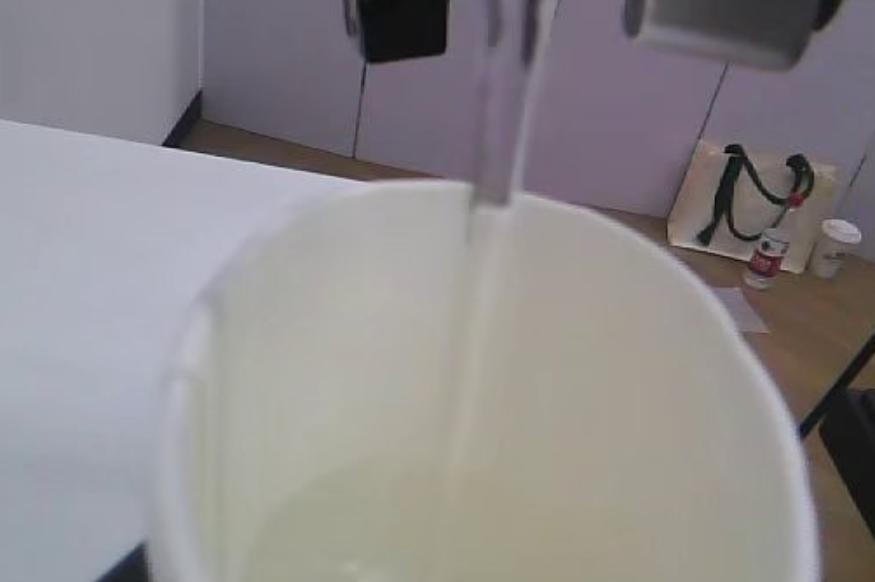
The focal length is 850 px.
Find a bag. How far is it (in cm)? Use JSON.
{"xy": [732, 196], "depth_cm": 203.3}
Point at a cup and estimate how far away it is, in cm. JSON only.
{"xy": [841, 236], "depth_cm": 202.5}
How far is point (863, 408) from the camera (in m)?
0.338
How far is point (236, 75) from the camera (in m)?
1.996
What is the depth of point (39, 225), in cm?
39.7
